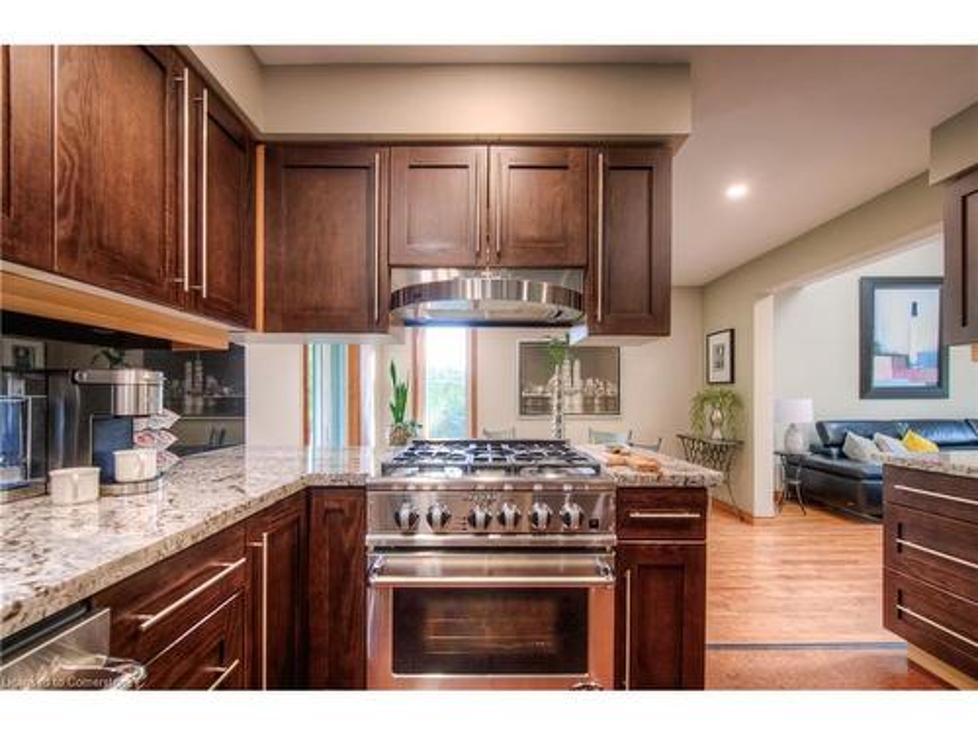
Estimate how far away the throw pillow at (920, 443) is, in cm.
476.4
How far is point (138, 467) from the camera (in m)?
1.307
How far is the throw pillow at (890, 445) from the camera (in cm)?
480.7
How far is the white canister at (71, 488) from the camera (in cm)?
117.3
